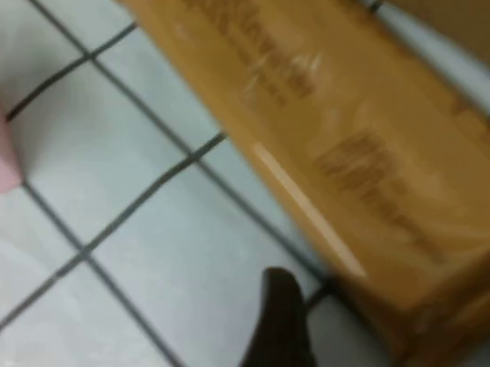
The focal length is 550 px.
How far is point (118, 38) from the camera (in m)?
0.17
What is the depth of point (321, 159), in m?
0.14
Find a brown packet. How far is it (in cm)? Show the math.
Pixel: (367, 149)
Edge pixels: (265, 180), (416, 60)
Span in pixels = sqrt((416 - 265)**2 + (180 - 60)**2) = 193 px
Physical span ~ 5.3 cm
Depth = focal length * physical span / span in pixels = 550 * 5.3 / 193 = 15.1 cm
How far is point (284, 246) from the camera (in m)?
0.14
